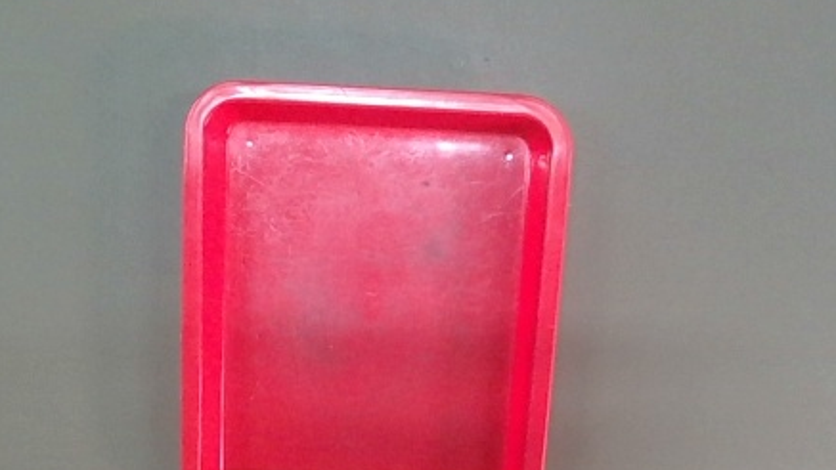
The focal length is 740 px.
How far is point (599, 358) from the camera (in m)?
0.553
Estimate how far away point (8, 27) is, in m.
0.525
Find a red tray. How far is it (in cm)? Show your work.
Location: (375, 230)
Endpoints: (184, 309), (555, 327)
Size in pixels = √((555 - 184)² + (327 - 309)²) = 371 px
True size ≈ 26.3 cm
Distance from the camera = focal length × true size / size in pixels = 740 × 26.3 / 371 = 52.5 cm
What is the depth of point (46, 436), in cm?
57.3
